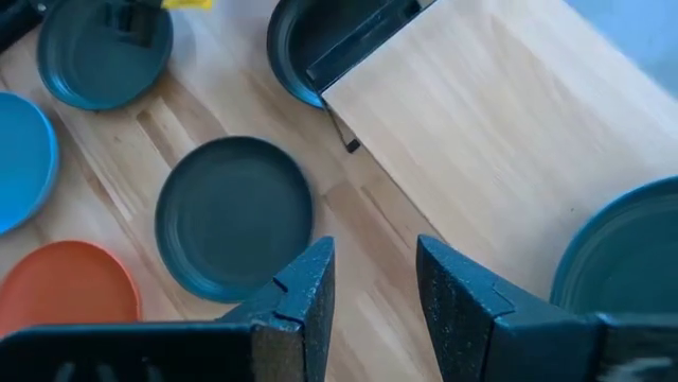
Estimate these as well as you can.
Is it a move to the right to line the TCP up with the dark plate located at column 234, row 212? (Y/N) N
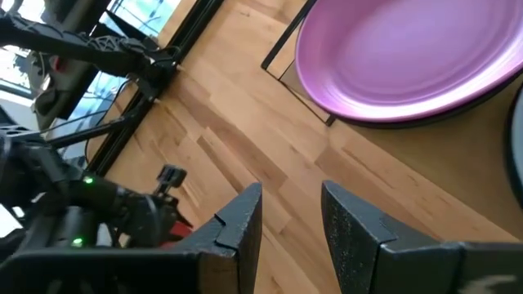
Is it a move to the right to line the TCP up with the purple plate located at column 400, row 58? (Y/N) Y
